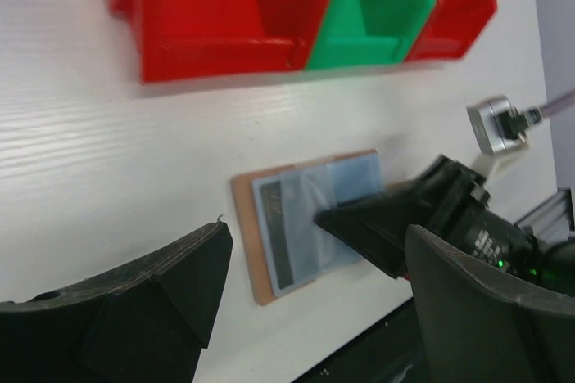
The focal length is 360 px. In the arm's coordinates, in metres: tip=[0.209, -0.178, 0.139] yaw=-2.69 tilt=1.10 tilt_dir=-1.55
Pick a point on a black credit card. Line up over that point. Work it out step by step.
Black credit card: at (270, 190)
Spot straight below the gripper: (204, 220)
Error right in the picture ≈ 0.053 m
Error up in the picture ≈ 0.024 m
Picture right, in the arm's axes = (cos(yaw), sin(yaw)) = (cos(-2.69), sin(-2.69)) = (-0.900, -0.436)
Picture up, in the arm's axes = (-sin(yaw), cos(yaw)) = (0.436, -0.900)
Move = error right · picture right + error up · picture up = 0.053 · (-0.900, -0.436) + 0.024 · (0.436, -0.900) = (-0.037, -0.045) m
Goal = tip + move = (0.209, -0.178) + (-0.037, -0.045) = (0.172, -0.223) m
Distance to move = √((-0.037)² + (-0.045)²) = 0.058 m
Lined up already (within 0.02 m)? 0.058 ≥ 0.02, so no
